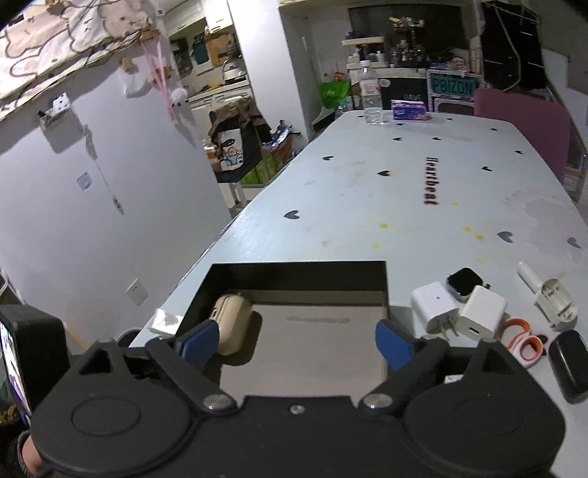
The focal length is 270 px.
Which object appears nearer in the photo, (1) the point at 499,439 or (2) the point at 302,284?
(1) the point at 499,439

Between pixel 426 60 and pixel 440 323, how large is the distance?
1.992 m

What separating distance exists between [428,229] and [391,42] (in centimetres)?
194.1

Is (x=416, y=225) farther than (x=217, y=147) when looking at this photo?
No

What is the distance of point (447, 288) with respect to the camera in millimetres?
294

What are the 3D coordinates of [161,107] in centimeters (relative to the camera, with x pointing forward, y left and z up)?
(100.2, 62.8, 67.6)

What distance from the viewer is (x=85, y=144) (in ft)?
2.408

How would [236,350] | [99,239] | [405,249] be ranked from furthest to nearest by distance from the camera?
[99,239] > [405,249] > [236,350]

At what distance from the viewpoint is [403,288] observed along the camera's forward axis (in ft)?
1.034

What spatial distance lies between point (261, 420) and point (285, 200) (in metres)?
0.502

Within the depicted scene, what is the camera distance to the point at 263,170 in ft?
6.683

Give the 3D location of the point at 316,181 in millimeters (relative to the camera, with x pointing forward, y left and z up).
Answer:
(570, -35, 160)

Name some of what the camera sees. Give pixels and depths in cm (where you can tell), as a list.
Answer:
- smartwatch (464,281): 28.4 cm
- black case (572,366)

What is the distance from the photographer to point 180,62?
2.472m

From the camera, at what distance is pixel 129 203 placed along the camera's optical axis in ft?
3.208

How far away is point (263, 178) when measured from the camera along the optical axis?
2.079m

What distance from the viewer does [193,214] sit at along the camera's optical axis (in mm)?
1319

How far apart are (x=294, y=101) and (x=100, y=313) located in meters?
1.985
